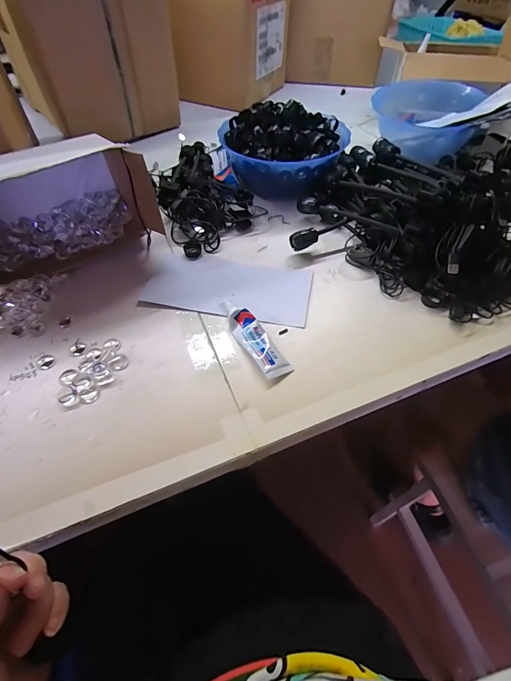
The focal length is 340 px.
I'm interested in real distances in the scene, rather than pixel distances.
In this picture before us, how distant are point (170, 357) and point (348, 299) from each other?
261 mm

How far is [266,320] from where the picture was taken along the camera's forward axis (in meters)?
0.450

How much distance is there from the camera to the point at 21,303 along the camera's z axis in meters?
0.468

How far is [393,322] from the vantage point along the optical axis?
0.451 m

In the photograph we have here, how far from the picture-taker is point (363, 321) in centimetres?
45.6

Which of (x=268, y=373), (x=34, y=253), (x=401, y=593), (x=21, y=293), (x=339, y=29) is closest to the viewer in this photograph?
(x=268, y=373)

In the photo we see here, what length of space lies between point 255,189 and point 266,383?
0.426 m

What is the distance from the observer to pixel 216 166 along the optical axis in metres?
0.690

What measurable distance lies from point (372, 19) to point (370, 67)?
4.38 inches

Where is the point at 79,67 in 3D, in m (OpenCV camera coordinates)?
(-0.353, -0.548, 0.678)

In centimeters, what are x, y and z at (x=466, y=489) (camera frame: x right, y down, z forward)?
(37.8, 26.7, 60.5)

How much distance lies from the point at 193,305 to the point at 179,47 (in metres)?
0.672

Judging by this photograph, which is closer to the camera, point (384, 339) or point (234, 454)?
point (234, 454)

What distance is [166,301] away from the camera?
1.615 ft

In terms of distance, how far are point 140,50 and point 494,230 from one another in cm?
77.0

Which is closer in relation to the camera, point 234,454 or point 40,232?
point 234,454

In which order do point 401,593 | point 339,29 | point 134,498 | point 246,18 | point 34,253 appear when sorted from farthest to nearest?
point 339,29 → point 401,593 → point 246,18 → point 34,253 → point 134,498

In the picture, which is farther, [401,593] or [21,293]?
[401,593]

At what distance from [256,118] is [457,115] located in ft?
1.491

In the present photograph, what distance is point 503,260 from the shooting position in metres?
0.470

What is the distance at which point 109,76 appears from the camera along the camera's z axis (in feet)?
2.318

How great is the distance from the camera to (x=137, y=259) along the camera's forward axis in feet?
1.766

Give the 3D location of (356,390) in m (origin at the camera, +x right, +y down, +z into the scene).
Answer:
(0.118, 0.058, 0.394)
